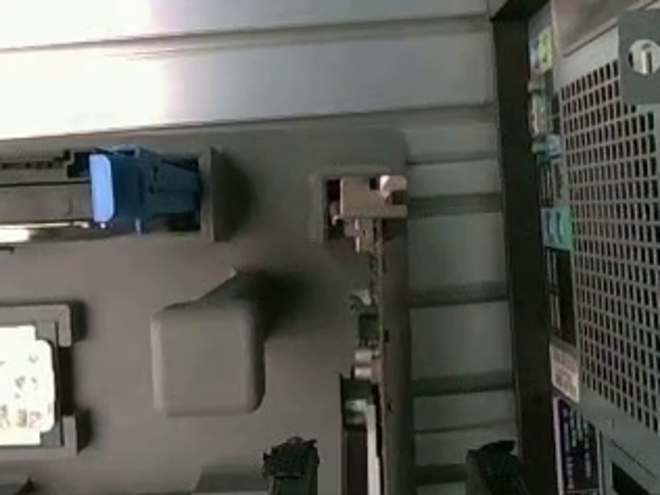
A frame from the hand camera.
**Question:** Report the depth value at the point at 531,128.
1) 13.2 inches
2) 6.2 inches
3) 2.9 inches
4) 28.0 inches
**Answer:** 1

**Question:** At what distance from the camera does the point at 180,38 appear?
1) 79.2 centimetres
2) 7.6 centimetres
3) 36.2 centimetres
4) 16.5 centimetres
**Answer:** 3

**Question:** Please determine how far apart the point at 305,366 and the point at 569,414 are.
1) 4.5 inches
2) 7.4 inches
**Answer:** 1

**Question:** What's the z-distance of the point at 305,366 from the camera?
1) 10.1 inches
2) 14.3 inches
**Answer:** 2

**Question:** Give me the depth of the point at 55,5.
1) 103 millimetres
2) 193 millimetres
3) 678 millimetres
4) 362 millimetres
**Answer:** 4

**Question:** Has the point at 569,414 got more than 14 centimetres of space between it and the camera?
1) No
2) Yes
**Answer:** 2

